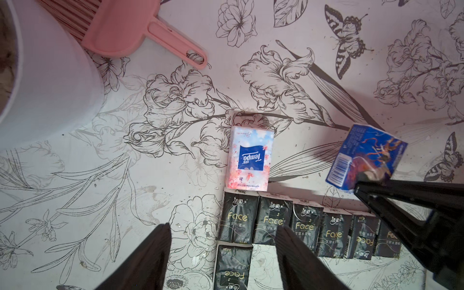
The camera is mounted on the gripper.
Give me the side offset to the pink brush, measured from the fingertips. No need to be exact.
11 cm left.

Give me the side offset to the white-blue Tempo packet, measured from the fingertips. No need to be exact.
3 cm right.

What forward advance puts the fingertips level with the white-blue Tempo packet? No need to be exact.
11 cm.

